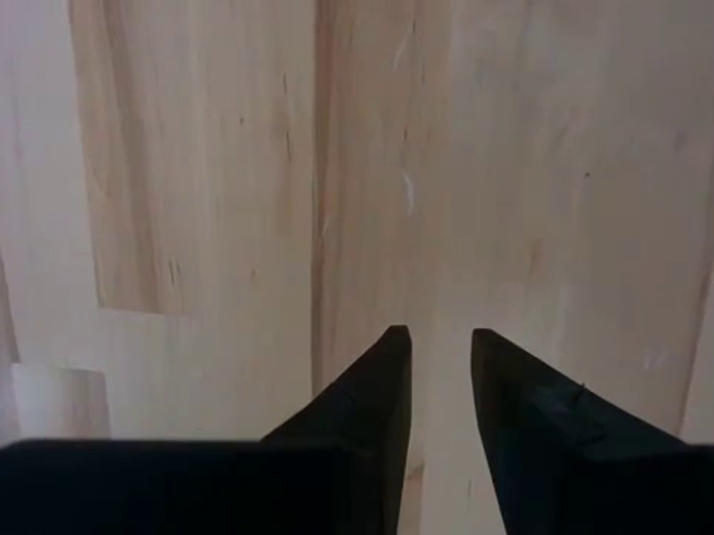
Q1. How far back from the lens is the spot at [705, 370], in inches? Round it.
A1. 6 inches

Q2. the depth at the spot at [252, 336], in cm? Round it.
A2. 19 centimeters

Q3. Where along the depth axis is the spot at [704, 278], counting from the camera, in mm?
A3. 148 millimeters

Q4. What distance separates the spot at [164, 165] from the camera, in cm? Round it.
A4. 19 centimeters

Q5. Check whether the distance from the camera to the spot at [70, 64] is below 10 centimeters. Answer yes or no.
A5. no

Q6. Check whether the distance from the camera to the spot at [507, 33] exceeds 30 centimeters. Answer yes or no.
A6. no

